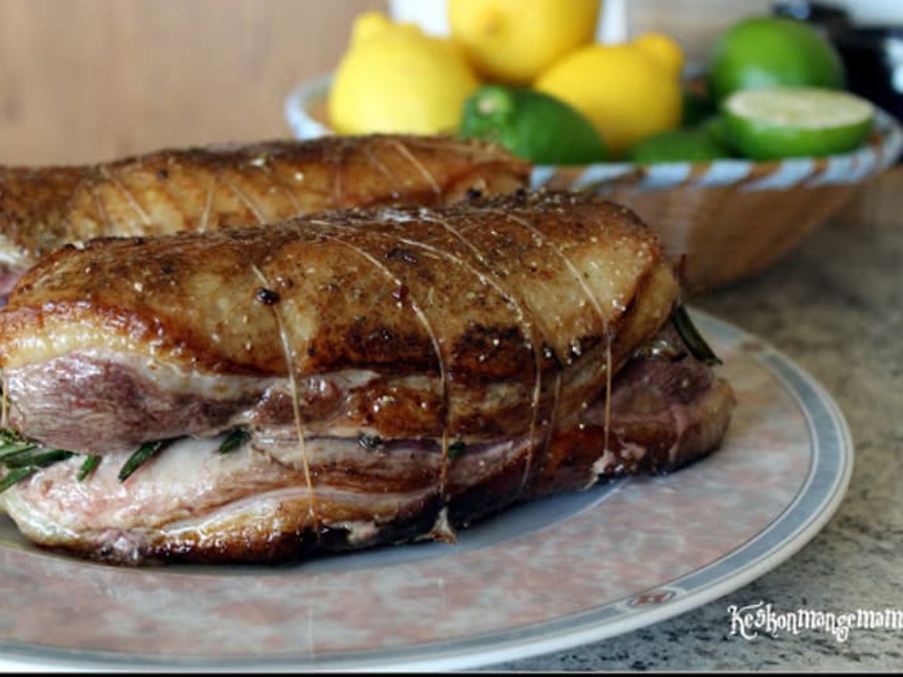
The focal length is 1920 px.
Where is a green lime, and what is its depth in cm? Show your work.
Pixel: (796, 121)
Opposite edges: (726, 121), (873, 121)
Size in pixels = 873 − 726 = 147 px
Physical size ≈ 5.3 cm
Depth = focal length × physical size ÷ size in pixels = 1920 × 5.3 ÷ 147 = 69.2 cm
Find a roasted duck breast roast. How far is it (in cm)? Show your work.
Pixel: (346, 379)
Opposite edges: (0, 415), (697, 348)
Size in pixels = √((697 − 0)² + (415 − 348)²) = 700 px
Physical size ≈ 18.6 cm
Depth = focal length × physical size ÷ size in pixels = 1920 × 18.6 ÷ 700 = 51.0 cm
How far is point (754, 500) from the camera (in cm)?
53.0
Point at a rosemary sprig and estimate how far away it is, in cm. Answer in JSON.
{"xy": [5, 458], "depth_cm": 51.7}
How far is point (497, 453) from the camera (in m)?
0.526
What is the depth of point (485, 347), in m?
0.513
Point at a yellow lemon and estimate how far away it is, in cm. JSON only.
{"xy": [523, 5], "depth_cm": 74.5}
